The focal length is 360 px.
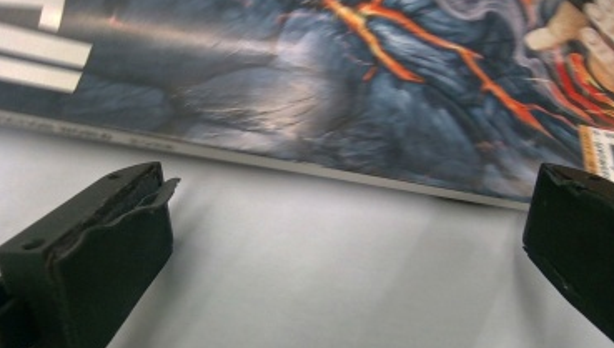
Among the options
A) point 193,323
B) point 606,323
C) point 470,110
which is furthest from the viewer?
point 470,110

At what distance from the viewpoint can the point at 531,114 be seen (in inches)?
4.26

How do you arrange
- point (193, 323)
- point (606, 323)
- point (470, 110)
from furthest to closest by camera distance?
point (470, 110)
point (193, 323)
point (606, 323)

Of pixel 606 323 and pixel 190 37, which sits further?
pixel 190 37

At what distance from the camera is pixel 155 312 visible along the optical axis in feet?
0.284

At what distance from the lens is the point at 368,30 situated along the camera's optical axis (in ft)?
0.368

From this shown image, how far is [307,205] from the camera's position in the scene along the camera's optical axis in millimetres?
99

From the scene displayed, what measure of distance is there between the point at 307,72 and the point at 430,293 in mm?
71

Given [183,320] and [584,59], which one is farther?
[584,59]

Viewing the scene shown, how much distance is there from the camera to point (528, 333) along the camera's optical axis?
8.8cm

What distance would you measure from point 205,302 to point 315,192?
39 mm

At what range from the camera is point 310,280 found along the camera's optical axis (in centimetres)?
9.1

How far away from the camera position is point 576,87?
0.114 meters

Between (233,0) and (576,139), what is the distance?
11.3cm

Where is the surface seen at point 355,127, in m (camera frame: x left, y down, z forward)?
(-0.014, -0.013, 0.103)

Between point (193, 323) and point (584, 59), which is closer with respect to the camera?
point (193, 323)

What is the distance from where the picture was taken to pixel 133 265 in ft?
0.230

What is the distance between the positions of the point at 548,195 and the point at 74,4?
0.441 ft

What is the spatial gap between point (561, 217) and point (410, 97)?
0.052 meters

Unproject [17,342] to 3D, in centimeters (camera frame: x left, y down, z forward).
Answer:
(4.1, 2.4, 5.3)

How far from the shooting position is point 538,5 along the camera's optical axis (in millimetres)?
124

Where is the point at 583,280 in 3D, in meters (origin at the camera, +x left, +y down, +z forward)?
(-0.055, 0.021, 0.068)

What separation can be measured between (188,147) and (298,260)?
0.042 metres
